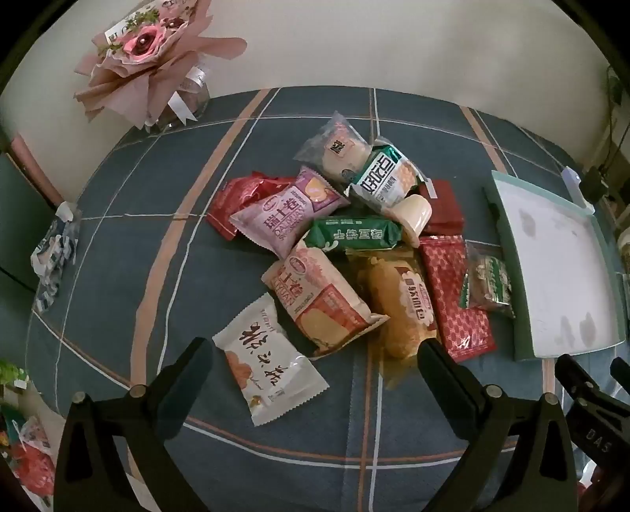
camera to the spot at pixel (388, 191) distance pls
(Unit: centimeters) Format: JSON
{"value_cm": 21}

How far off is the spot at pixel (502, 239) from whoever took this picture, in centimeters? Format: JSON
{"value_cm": 20}

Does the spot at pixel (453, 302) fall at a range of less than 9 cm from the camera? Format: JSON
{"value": false}

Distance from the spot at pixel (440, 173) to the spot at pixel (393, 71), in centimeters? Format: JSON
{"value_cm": 29}

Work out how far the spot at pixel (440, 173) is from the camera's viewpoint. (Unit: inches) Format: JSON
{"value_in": 10}

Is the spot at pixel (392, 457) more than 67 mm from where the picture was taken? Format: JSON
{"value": true}

